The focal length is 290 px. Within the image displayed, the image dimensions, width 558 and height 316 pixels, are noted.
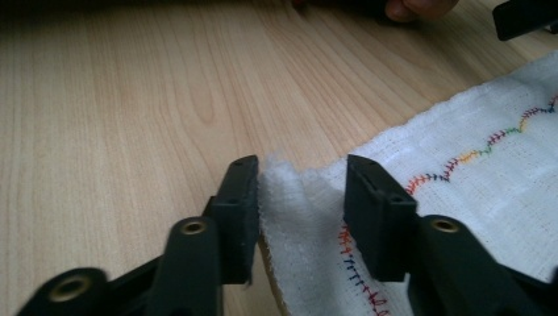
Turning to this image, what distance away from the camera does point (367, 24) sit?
0.585ft

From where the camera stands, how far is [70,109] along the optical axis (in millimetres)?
124

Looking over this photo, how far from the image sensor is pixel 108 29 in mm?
150

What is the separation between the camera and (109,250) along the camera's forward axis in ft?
0.32

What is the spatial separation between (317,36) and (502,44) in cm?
12.5

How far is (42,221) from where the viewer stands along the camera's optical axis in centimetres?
10.0

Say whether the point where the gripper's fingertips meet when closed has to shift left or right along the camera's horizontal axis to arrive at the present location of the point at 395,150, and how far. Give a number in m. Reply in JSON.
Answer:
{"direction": "right", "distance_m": 0.039}

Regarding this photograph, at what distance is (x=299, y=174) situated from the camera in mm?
102

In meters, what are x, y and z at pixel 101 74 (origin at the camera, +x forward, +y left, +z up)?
(0.135, 0.084, 0.040)

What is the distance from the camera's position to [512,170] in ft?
0.38

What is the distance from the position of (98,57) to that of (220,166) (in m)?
0.09

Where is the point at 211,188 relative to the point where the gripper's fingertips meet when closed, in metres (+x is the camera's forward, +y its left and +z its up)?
(0.001, 0.035, -0.004)

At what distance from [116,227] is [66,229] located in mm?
17

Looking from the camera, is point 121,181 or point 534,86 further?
point 534,86

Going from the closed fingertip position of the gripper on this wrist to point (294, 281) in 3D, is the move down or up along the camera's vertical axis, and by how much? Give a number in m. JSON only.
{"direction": "down", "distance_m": 0.029}

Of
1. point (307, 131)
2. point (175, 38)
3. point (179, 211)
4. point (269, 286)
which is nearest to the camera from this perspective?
point (269, 286)

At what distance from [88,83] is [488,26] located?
0.25 meters

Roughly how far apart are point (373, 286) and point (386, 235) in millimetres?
28

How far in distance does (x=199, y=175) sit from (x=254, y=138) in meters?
0.03

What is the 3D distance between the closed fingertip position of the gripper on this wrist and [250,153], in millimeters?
25

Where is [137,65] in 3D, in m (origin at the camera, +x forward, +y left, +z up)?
(0.140, 0.069, 0.046)

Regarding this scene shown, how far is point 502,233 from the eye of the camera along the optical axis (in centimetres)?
10.1

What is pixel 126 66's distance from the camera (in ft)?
0.46

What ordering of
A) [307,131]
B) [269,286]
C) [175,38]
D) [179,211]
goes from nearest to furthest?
1. [269,286]
2. [179,211]
3. [307,131]
4. [175,38]

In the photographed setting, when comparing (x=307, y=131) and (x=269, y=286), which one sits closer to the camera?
(x=269, y=286)

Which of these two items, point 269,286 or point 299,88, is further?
point 299,88

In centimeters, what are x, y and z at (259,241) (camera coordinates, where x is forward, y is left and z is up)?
(9.2, 0.6, -2.7)
